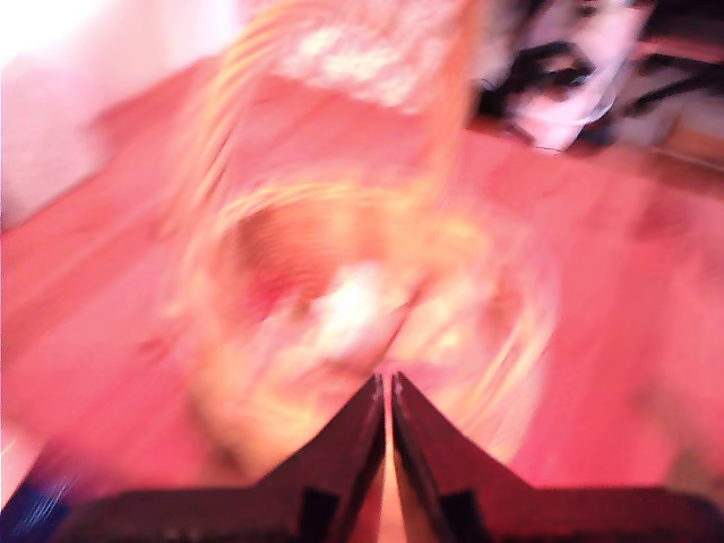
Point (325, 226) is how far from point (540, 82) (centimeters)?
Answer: 115.2
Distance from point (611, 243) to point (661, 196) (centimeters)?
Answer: 10.0
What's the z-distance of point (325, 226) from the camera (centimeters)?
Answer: 35.5
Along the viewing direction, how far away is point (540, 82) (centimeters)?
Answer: 130.4
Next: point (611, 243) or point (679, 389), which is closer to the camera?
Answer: point (679, 389)
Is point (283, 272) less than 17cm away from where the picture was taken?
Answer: No.
